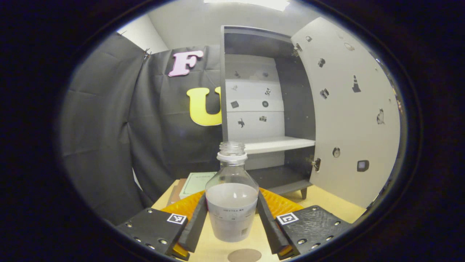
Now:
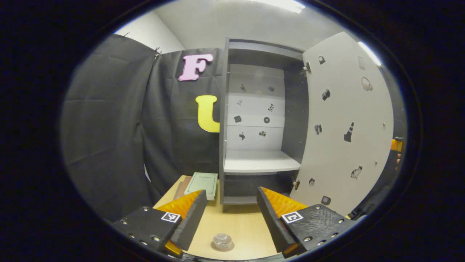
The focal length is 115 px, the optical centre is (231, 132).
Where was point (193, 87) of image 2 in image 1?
[184, 82]
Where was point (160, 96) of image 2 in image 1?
[149, 92]
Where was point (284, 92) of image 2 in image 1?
[278, 77]
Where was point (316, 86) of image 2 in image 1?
[310, 58]
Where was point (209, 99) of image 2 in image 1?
[202, 91]
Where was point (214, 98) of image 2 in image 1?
[206, 90]
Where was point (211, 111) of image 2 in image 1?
[204, 104]
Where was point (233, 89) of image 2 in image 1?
[227, 76]
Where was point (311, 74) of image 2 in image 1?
[303, 51]
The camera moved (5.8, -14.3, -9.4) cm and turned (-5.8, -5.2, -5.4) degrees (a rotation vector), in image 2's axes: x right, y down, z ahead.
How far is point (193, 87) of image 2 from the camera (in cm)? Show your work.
Same point in image 1: (184, 82)
Lens distortion: too large to triangulate
Estimated depth: about 85.6 cm
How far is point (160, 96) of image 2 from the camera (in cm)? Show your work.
Same point in image 1: (149, 92)
Lens distortion: too large to triangulate
Estimated depth: about 82.6 cm
